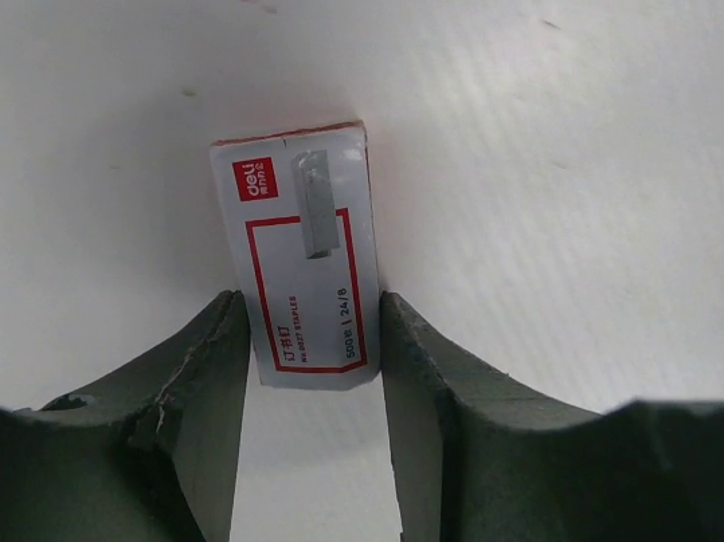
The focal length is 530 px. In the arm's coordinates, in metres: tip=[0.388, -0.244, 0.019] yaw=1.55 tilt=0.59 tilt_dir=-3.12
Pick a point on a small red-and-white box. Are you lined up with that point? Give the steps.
Small red-and-white box: pixel (301, 246)
Where the gripper would land: (315, 302)
Error right in the picture ≈ -0.002 m
Error up in the picture ≈ 0.022 m
Picture right, in the arm's axes = (cos(yaw), sin(yaw)) = (cos(1.55), sin(1.55)) = (0.021, 1.000)
Picture up, in the arm's axes = (-sin(yaw), cos(yaw)) = (-1.000, 0.021)
Move = error right * picture right + error up * picture up = -0.002 * (0.021, 1.000) + 0.022 * (-1.000, 0.021) = (-0.022, -0.002) m
Target = tip + move = (0.388, -0.244) + (-0.022, -0.002) = (0.366, -0.246) m
Distance to move = sqrt((-0.022)^2 + (-0.002)^2) = 0.022 m
Lined up (within 0.02 m)? 0.022 >= 0.02, so no
